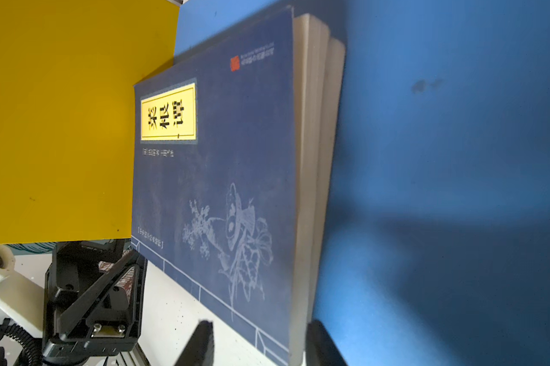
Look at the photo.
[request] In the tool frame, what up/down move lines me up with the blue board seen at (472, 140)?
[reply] Up: 0.055 m.
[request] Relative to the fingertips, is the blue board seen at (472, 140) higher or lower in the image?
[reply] Higher.
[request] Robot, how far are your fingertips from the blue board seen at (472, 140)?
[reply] About 0.090 m.
